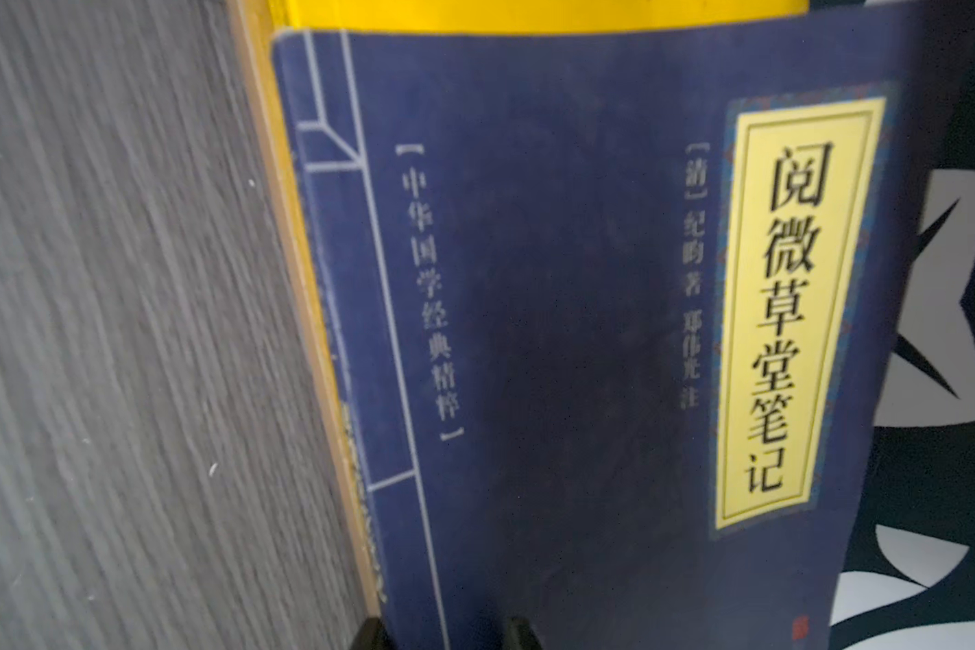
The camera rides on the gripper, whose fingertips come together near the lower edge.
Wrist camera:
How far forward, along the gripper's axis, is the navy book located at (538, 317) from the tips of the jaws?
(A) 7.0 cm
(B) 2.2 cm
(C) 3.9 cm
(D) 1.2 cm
B
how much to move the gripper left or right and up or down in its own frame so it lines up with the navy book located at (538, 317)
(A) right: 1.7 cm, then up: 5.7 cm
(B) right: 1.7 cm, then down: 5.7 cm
A
